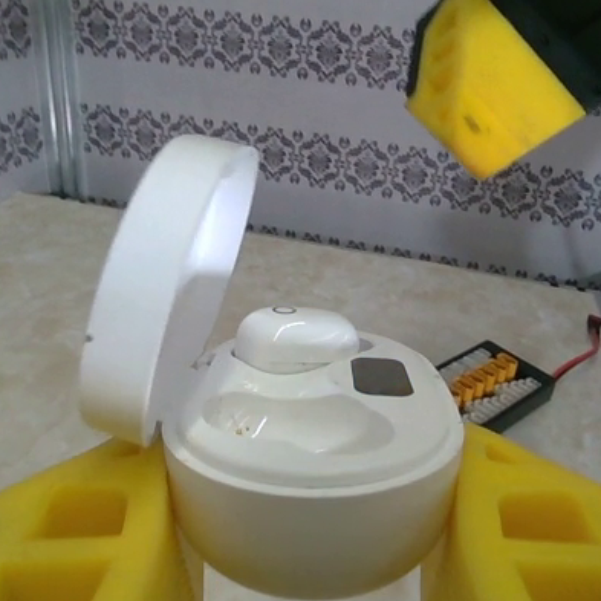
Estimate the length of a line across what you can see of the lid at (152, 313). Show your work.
Real size ≈ 3.7 cm
Opposite edges: (112, 435), (211, 138)
Apparent size = √((211 - 112)² + (435 - 138)²) = 313 px
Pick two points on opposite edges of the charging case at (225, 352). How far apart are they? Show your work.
Real size ≈ 5.1 cm
Opposite edges: (120, 224), (407, 572)
Apparent size = √((407 - 120)² + (572 - 224)²) = 451 px
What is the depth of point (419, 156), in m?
0.721
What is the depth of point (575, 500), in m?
0.068
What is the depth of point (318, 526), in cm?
6.4
